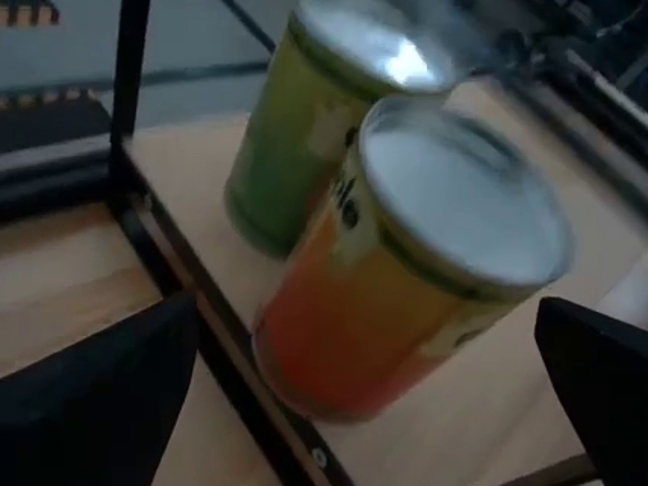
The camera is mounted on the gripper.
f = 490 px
### From where the fingers are now, what move reaches the corn can at (352, 59)? Give all three directions. [centimeters] Roughly is fine.
Move 0 centimeters to the left, 6 centimeters up and 7 centimeters forward.

### to get to the silvery lid at (358, 26), which way does the gripper go and how far on each axis
[centimeters] Roughly is fine.
It's 0 centimeters to the left, 7 centimeters up and 10 centimeters forward.

### To grab the orange can at (436, 243), do I steer left or right?
Going by the photo, right.

### Estimate the distance from the camera to the orange can at (436, 243). [centimeters] Roughly is fine.
Roughly 12 centimeters.

